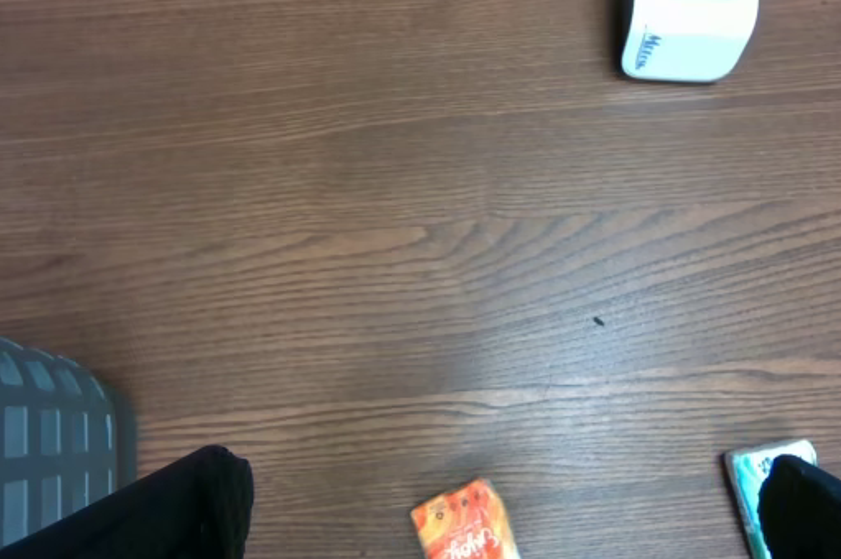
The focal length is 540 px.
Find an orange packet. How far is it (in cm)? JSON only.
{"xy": [461, 520], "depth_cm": 32.3}
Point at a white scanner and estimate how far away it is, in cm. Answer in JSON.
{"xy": [688, 32], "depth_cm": 38.2}
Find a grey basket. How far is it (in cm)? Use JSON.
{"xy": [53, 423], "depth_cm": 26.1}
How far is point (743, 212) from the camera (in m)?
0.406
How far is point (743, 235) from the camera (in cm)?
40.1
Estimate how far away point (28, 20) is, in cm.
43.1
